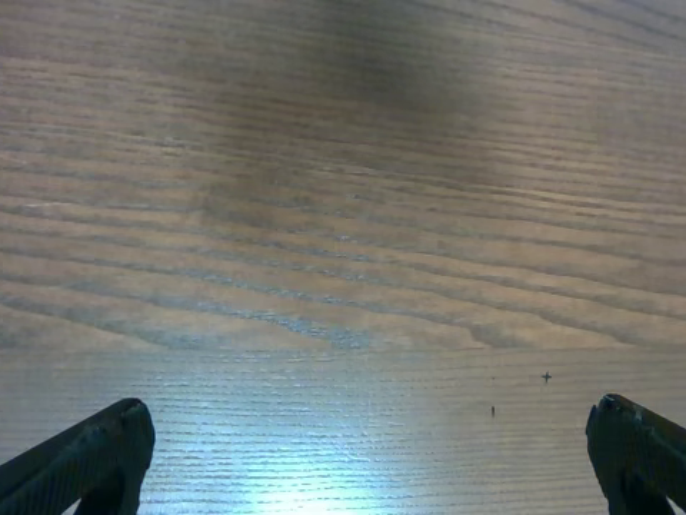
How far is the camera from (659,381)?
10.80 inches

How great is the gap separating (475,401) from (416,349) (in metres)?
0.046

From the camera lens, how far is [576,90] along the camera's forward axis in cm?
27.6

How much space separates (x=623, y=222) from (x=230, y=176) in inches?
9.25

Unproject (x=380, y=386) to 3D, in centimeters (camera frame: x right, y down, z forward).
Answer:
(2.1, 7.1, 25.3)

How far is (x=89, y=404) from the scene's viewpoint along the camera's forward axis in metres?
0.234

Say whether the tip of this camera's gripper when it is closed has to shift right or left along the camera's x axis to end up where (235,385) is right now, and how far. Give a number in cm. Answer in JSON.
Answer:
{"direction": "left", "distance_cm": 6.0}

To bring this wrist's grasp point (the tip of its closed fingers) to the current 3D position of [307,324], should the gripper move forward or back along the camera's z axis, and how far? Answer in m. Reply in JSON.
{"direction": "forward", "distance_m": 0.154}

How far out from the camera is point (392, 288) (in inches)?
10.06

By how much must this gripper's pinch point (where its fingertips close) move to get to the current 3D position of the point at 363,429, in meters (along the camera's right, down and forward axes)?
(0.006, 0.059, 0.155)

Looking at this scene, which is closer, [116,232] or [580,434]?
[116,232]

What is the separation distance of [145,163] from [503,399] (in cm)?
23.3

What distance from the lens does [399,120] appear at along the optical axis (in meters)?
0.260

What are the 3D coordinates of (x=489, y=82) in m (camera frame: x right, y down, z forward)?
(0.087, -0.103, 0.268)

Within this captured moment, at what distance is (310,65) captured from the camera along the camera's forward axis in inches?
10.05

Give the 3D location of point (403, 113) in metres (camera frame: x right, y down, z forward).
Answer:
(0.035, -0.081, 0.261)

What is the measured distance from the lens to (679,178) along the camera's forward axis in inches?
11.12

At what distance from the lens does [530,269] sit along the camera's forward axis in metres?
0.267

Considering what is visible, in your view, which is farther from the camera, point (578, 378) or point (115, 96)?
point (578, 378)

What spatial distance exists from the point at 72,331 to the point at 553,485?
0.903 feet

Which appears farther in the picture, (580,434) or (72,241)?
(580,434)

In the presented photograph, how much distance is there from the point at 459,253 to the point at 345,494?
0.475ft

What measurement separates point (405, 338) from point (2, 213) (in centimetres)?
21.0

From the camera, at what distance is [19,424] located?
229mm

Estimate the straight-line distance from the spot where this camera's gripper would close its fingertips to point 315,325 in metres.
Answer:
0.156
